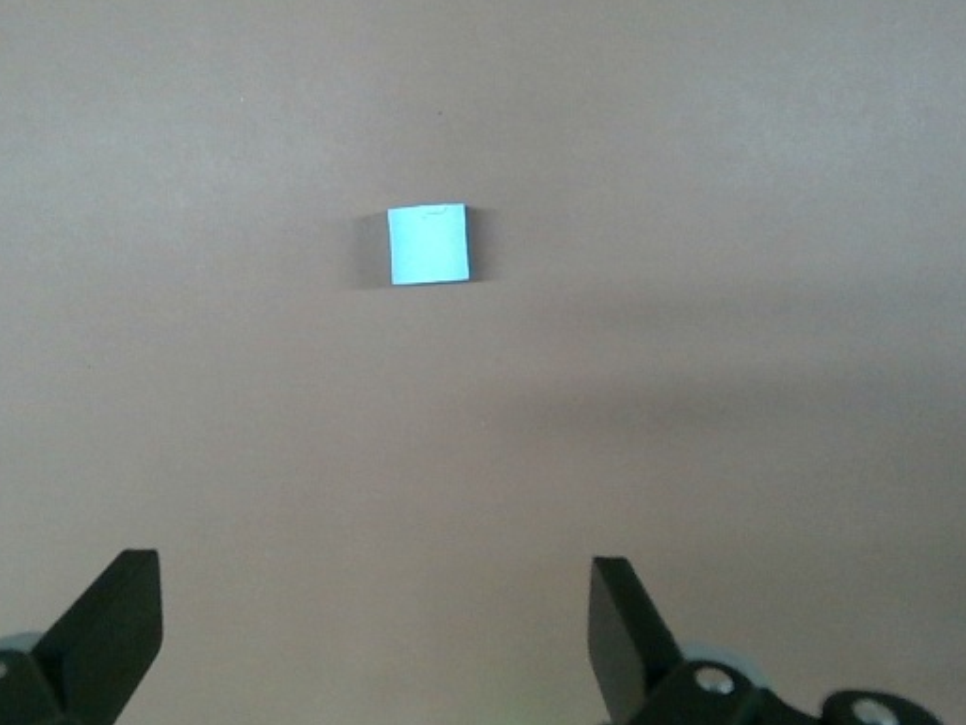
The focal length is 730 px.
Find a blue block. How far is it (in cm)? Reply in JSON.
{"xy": [426, 230], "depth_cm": 57.9}
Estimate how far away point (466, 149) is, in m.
0.63
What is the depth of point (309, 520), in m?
0.67
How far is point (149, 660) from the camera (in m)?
0.15
